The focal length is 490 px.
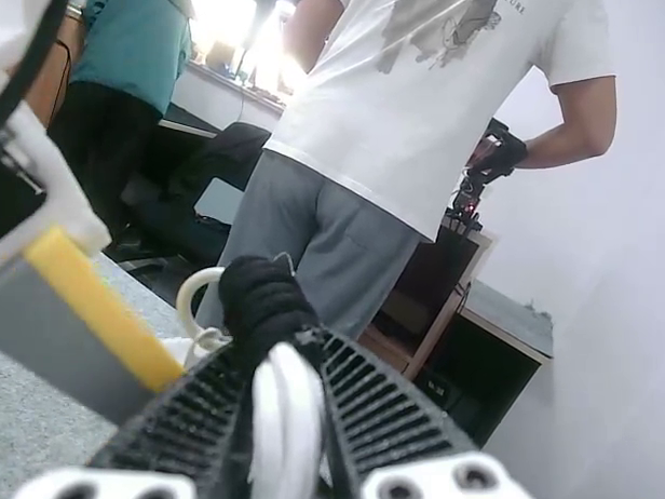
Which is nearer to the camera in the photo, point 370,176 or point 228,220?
point 370,176

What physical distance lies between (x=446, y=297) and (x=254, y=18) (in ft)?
5.007

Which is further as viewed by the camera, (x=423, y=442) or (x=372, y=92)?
(x=372, y=92)

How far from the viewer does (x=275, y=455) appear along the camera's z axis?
10.1cm

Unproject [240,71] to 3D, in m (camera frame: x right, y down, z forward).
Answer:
(-0.408, -0.784, 2.154)

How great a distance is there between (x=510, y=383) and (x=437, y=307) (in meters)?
0.310

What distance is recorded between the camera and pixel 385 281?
2.707ft

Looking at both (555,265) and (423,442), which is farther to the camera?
(555,265)

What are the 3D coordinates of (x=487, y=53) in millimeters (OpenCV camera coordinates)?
(229, -290, 731)

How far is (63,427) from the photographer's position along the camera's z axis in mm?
393

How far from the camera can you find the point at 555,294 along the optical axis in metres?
1.667

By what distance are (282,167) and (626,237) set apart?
128.8cm

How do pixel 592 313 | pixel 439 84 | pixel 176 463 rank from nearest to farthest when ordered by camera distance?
pixel 176 463
pixel 439 84
pixel 592 313

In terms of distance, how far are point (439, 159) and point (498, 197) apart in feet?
3.666

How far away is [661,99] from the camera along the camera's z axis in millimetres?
1598

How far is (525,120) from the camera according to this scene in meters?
1.781

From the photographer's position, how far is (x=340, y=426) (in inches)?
3.72

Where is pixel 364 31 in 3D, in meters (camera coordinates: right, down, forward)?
(0.048, -0.329, 0.742)

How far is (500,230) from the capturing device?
5.861 feet

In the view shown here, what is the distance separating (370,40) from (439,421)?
2.410ft

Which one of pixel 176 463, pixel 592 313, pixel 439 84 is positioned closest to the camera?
pixel 176 463

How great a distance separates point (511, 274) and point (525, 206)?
24.5cm

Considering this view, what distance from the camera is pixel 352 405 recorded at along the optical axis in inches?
3.90
